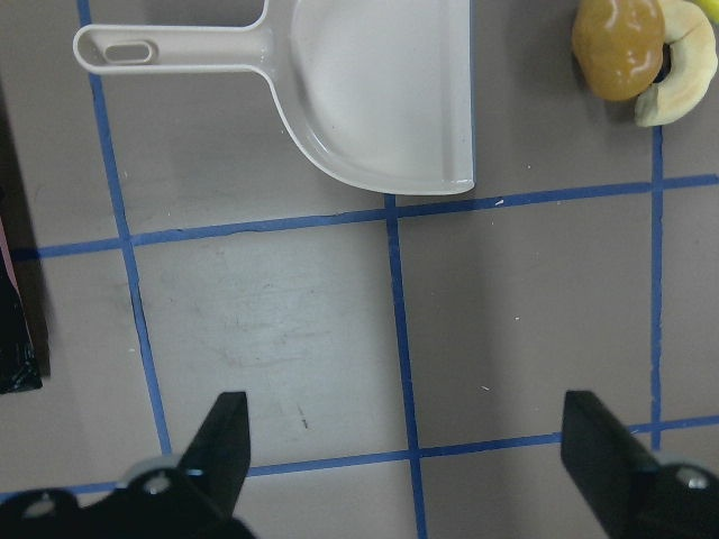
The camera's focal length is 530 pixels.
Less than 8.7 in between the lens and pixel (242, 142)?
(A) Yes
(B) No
B
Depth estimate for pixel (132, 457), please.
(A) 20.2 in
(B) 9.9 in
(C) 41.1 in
A
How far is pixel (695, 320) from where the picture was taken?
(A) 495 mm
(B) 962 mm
A
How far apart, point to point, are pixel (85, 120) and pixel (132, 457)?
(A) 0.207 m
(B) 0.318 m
B
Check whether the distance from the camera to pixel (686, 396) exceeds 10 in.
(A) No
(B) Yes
B
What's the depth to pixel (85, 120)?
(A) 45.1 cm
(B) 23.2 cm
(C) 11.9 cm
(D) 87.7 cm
A
